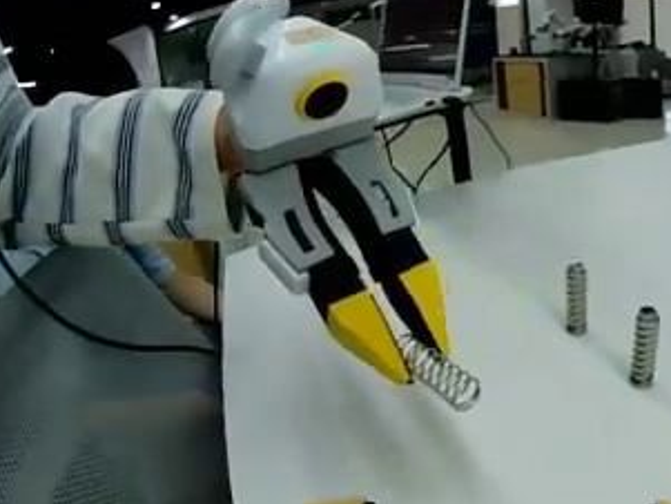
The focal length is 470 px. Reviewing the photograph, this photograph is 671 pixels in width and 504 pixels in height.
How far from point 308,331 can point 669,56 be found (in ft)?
20.125

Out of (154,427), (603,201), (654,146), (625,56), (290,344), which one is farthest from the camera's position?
(625,56)

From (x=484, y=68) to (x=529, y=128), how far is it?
169.1cm

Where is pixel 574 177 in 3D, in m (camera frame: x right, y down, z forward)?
(0.354, -0.121, 0.644)

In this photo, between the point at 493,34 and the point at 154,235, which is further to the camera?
the point at 493,34

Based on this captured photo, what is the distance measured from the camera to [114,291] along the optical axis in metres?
0.364

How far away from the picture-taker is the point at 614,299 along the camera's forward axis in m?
0.343

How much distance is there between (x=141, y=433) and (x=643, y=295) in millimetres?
413

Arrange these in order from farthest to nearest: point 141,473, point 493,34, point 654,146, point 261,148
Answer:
point 493,34
point 654,146
point 141,473
point 261,148

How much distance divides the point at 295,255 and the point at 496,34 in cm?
632.6

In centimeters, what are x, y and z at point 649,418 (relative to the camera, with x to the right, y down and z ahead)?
(18.4, 10.1, 22.4)

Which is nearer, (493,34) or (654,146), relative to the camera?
(654,146)

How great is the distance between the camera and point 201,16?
581.8 centimetres

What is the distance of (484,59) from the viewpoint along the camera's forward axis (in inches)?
220.49

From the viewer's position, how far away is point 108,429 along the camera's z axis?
27.6 cm

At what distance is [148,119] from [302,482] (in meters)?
0.250

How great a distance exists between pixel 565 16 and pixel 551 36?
2.154 ft

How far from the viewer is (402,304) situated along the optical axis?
0.757ft

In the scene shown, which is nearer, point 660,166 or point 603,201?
point 603,201

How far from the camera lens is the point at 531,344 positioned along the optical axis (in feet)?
1.065

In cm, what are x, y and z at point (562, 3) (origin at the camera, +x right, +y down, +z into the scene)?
(274.6, -350.3, 525.2)

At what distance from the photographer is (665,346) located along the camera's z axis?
0.897 ft

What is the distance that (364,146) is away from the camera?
26.0 cm
